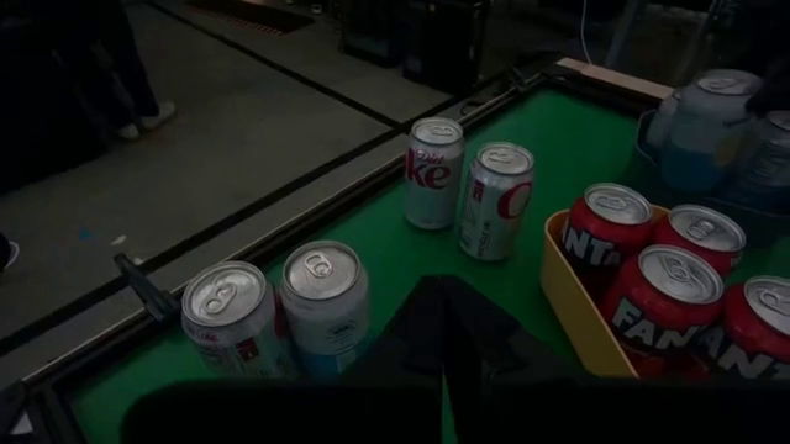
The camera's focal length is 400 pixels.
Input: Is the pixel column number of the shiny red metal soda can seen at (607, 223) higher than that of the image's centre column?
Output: yes
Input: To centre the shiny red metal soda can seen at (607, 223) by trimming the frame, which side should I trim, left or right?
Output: left
